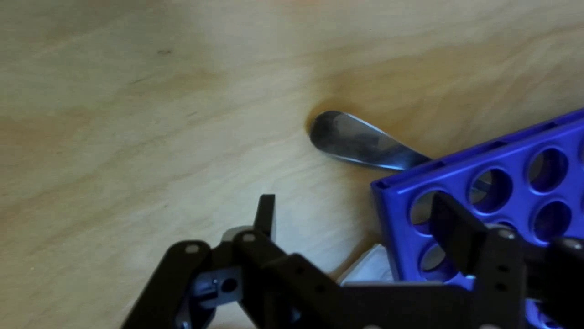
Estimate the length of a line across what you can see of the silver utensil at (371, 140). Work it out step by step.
Actual span ≈ 2.3 cm
Edges: (363, 164), (376, 127)
Span in pixels = √((376 − 363)² + (164 − 127)²) = 39 px
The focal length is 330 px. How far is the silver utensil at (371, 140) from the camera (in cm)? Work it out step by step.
Depth = focal length × actual span / span in pixels = 330 × 2.3 / 39 = 19.5 cm
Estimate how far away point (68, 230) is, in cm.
18.5
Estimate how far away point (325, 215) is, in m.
0.21
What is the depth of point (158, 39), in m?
0.16
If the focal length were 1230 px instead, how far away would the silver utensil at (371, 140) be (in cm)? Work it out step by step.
Depth = focal length × actual span / span in pixels = 1230 × 2.3 / 39 = 72.5 cm
